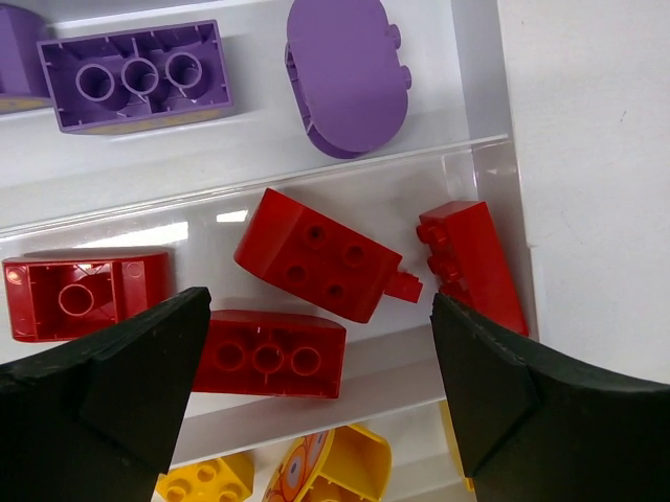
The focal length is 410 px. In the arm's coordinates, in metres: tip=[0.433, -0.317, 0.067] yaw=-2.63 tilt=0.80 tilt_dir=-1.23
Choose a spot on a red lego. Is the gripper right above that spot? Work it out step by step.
Red lego: pixel (300, 251)
Spot straight below the gripper: (316, 297)
Offset right in the image: about -0.006 m
Offset up in the image: about 0.018 m
Image right, in the arm's axes = (cos(yaw), sin(yaw)) = (cos(-2.63), sin(-2.63)) = (-0.872, -0.490)
Image up, in the arm's axes = (-sin(yaw), cos(yaw)) = (0.490, -0.872)
Move = offset right * image right + offset up * image up = -0.006 * (-0.872, -0.490) + 0.018 * (0.490, -0.872) = (0.014, -0.013) m
New position = tip + move = (0.433, -0.317) + (0.014, -0.013) = (0.447, -0.330) m
Length of the move = sqrt(0.014^2 + (-0.013)^2) = 0.019 m
Lined up (within 0.02 m)? 0.019 < 0.02, so yes
